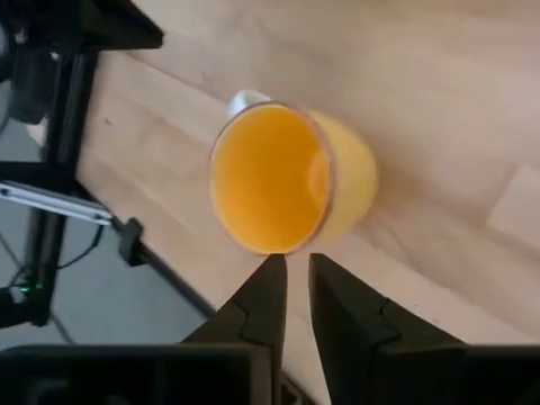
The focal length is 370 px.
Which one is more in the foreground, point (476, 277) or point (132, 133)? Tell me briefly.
Point (476, 277) is in front.
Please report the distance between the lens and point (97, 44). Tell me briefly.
27.7 centimetres.
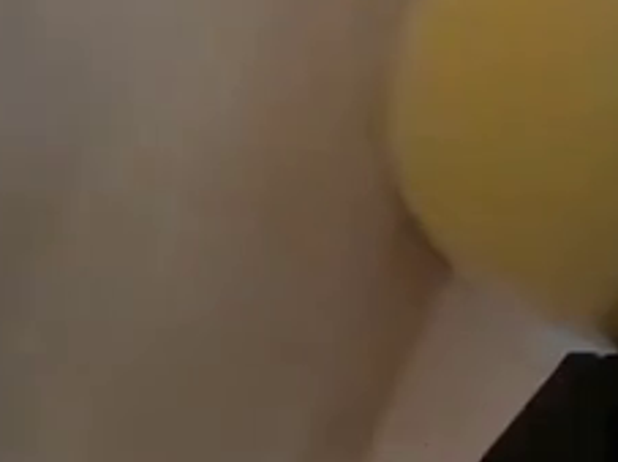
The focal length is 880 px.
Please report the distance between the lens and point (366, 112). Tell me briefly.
15.1 centimetres.
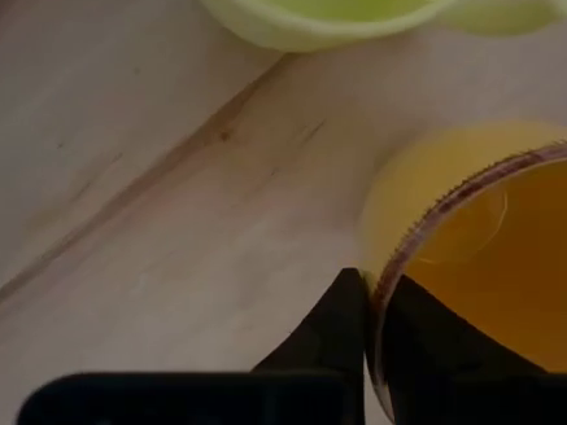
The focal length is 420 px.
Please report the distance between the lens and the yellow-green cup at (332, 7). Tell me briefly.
15.7 centimetres.
